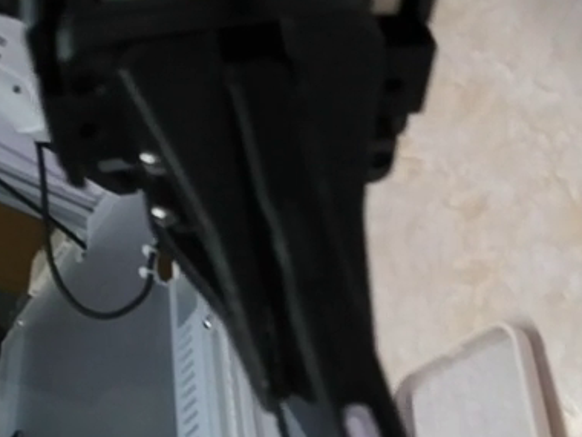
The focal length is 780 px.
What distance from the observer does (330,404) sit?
0.12 m

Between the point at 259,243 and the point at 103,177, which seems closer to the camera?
the point at 259,243

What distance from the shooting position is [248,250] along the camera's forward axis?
153 mm

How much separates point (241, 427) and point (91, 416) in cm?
25.0

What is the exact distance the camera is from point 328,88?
0.17 meters

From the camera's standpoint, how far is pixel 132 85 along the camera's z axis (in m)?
0.16

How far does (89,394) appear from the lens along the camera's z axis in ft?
2.26

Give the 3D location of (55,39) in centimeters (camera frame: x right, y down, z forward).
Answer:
(-5.4, -4.1, 17.5)

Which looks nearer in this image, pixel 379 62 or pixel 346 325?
pixel 346 325

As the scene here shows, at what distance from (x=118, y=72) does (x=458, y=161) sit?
0.902 feet

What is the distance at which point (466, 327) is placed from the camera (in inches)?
14.07

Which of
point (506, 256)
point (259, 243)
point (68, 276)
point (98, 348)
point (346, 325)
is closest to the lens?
point (346, 325)

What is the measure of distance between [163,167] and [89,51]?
31 millimetres

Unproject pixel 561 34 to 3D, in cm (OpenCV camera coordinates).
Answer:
(13.8, -9.5, 38.3)

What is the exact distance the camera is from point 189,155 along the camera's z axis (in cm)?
15.8

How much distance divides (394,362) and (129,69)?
26.3cm

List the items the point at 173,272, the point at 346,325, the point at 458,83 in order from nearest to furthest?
the point at 346,325 → the point at 458,83 → the point at 173,272

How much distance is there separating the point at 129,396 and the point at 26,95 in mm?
257

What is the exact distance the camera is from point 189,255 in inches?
7.51

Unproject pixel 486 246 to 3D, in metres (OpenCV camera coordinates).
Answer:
(0.094, 0.013, 0.368)

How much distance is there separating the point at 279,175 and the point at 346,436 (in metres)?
0.05

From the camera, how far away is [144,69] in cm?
16.2

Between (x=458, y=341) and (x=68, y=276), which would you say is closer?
(x=458, y=341)
